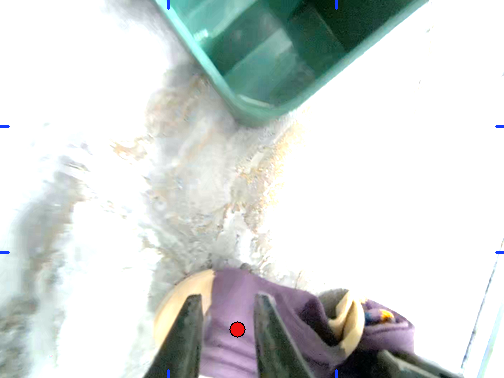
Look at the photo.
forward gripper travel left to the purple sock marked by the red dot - 6.4 cm.
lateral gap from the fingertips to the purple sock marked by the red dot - 0.8 cm right.
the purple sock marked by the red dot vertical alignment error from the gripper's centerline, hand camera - 11.0 cm down.
